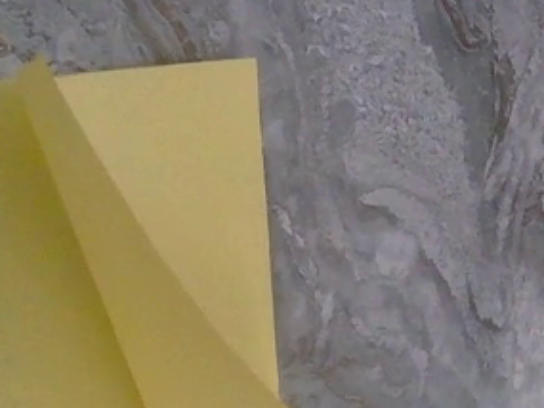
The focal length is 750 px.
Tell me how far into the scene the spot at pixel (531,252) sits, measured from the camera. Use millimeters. 318 millimeters.
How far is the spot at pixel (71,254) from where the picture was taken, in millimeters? 143 millimeters.
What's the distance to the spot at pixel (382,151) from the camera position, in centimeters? 22 centimeters.
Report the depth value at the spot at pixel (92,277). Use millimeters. 145 millimeters.
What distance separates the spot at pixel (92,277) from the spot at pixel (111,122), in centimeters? 3 centimeters.
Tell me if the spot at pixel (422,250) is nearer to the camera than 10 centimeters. No.
